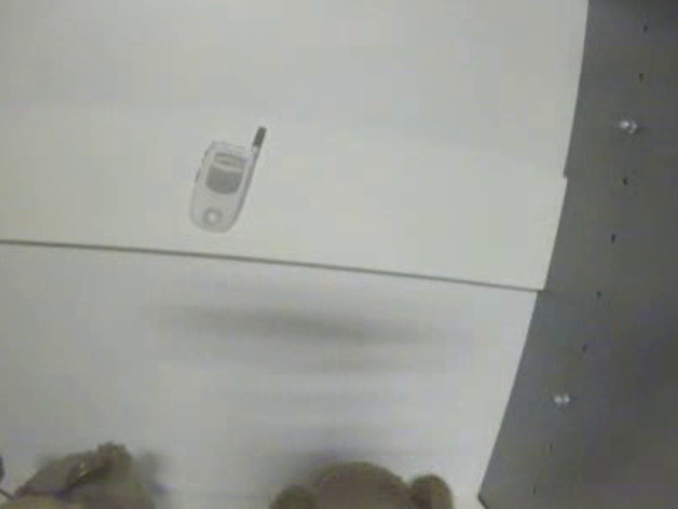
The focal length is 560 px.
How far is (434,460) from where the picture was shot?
31.5 cm

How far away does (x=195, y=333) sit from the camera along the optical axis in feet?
0.908

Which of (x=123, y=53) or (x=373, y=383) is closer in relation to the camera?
(x=123, y=53)

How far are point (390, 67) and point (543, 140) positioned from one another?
9.6 centimetres

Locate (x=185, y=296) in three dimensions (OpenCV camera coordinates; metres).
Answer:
(-0.077, 0.022, 0.273)

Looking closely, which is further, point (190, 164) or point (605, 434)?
point (190, 164)

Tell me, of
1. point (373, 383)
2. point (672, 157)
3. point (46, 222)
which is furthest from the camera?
point (373, 383)

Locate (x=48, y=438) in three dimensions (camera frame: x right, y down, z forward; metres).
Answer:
(-0.166, 0.109, 0.269)

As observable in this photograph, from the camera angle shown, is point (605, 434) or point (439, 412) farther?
point (439, 412)

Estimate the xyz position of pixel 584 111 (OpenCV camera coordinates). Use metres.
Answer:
(0.133, -0.097, 0.285)

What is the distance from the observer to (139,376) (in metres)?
0.274

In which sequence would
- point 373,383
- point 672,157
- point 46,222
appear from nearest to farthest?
point 672,157 < point 46,222 < point 373,383

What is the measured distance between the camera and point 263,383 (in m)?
0.288

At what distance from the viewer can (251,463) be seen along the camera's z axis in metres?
0.295

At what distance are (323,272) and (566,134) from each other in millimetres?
164

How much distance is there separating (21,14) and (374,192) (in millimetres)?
221

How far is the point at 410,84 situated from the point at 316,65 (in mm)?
49

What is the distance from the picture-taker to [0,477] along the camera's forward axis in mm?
186

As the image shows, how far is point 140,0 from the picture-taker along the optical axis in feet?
0.811

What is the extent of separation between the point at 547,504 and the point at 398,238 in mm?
180

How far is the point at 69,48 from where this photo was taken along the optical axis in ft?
0.795

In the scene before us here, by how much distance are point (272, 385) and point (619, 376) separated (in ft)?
0.578

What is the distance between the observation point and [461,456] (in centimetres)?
31.7
